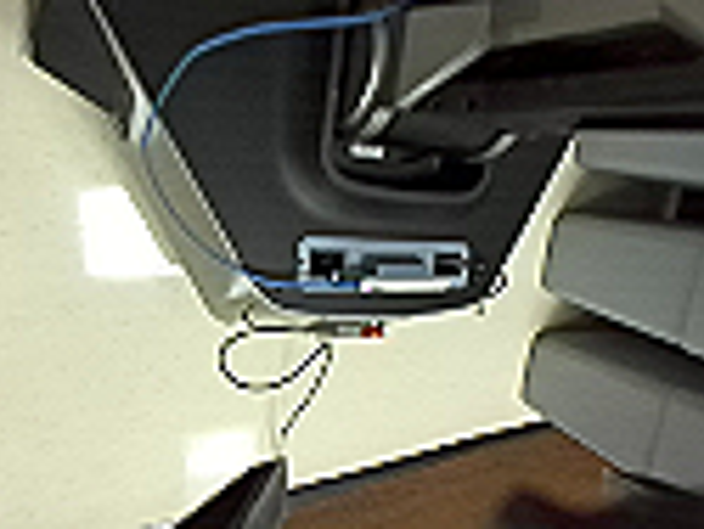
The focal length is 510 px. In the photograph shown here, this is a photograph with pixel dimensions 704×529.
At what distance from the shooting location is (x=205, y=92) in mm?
440

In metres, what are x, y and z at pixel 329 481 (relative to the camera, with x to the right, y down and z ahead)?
(-0.047, 0.454, 1.068)

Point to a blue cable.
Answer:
(171, 75)

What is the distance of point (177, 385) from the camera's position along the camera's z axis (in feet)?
2.81

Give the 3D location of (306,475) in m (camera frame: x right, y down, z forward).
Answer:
(-0.091, 0.427, 1.031)

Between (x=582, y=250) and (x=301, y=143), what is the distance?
874 millimetres

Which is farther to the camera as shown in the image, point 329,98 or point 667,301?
point 667,301

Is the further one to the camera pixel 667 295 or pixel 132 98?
pixel 667 295

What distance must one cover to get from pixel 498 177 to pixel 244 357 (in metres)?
0.53

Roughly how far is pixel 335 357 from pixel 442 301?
1.420 ft

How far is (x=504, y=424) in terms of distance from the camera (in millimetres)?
1306

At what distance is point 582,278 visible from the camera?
114.4 centimetres

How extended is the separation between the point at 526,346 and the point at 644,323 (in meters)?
0.30

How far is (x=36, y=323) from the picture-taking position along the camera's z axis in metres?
0.74

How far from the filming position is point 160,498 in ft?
2.90

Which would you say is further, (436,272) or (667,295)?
(667,295)

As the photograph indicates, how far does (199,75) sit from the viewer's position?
436 mm

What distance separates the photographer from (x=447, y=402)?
1.18 metres

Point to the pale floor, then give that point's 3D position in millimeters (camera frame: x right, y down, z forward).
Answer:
(8,284), at (-481, 28, 717)
